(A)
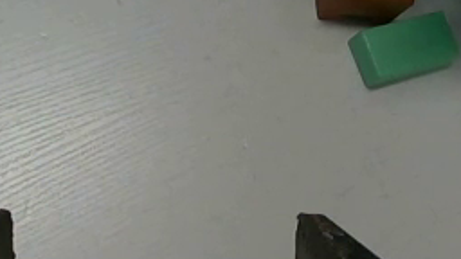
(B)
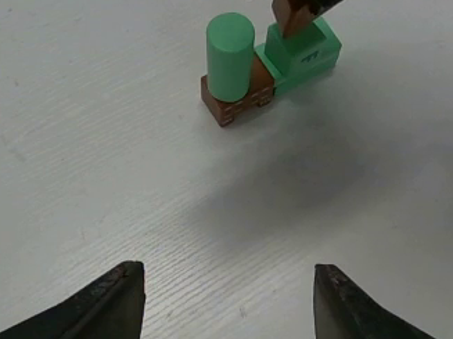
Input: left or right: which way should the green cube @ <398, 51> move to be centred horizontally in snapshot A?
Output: Left.
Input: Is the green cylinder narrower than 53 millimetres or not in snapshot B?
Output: Yes.
